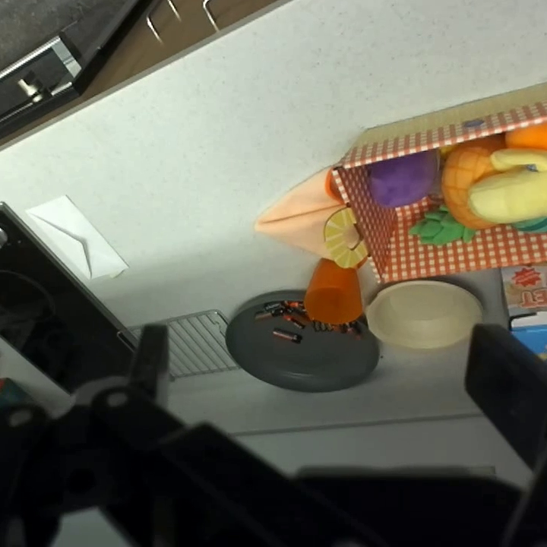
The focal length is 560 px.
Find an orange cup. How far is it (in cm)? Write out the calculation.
Pixel: (333, 298)
Edges: (308, 287), (360, 299)
Span in the image = sqrt((360 - 308)^2 + (299 - 287)^2) = 53 px
True span ≈ 7.4 cm
Depth = focal length * true span / span in the image = 560 * 7.4 / 53 = 78.2 cm
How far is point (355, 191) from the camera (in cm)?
61.9
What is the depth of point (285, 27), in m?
0.589
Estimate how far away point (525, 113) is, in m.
0.524
